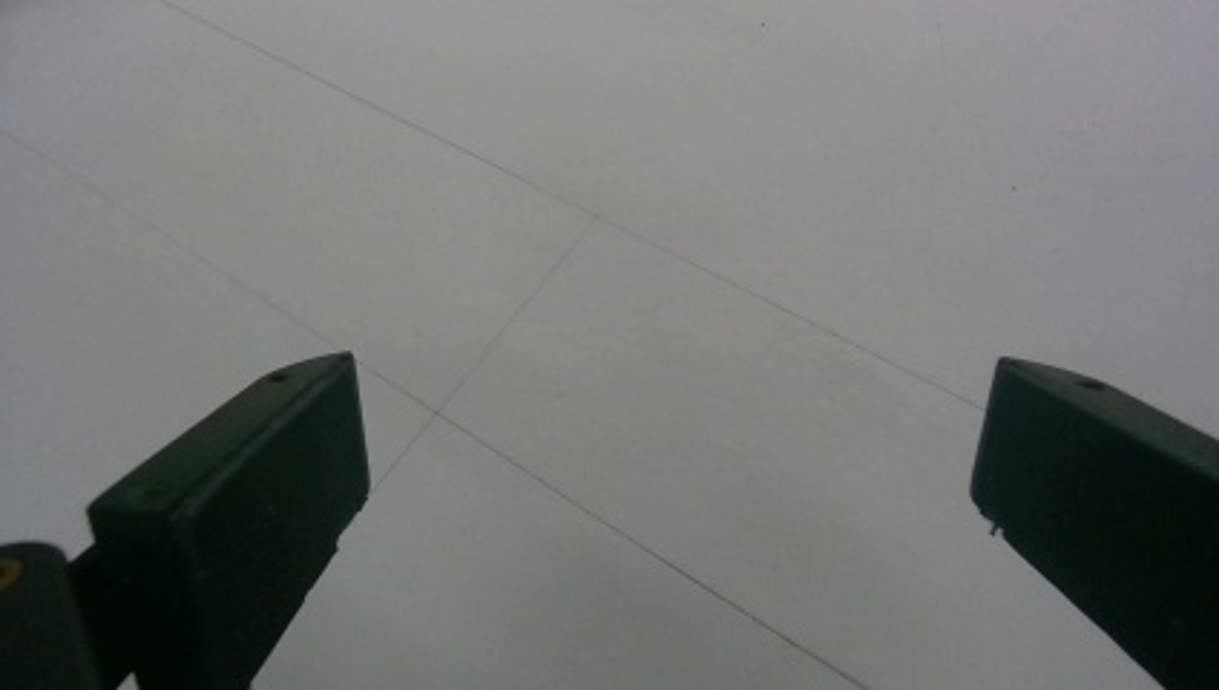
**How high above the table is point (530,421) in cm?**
0.0

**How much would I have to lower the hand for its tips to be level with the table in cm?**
8.4

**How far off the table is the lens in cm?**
18.7

